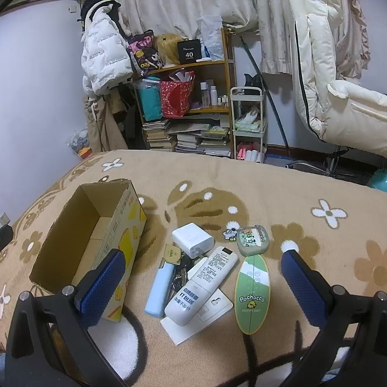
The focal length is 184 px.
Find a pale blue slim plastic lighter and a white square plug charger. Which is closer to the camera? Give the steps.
Pale blue slim plastic lighter: at (159, 288), depth ≈ 25.6 cm
White square plug charger: at (193, 238), depth ≈ 31.4 cm
Comparison: 25.6 < 31.4
Closer: pale blue slim plastic lighter
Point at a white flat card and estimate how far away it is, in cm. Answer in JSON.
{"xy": [200, 315], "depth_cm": 22.7}
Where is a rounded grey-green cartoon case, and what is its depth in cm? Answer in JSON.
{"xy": [251, 238], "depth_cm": 30.4}
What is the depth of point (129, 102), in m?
1.242
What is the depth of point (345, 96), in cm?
37.3
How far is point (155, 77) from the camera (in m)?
1.005
